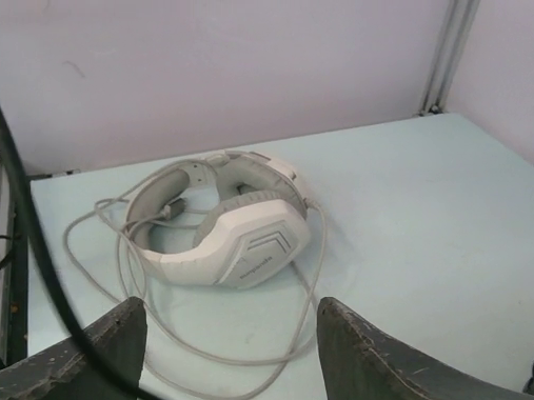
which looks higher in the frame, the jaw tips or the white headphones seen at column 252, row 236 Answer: the white headphones seen at column 252, row 236
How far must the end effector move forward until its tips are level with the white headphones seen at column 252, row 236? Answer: 20.1 centimetres
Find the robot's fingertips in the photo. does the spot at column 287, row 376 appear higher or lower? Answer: lower
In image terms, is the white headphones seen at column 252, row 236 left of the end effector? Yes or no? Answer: no
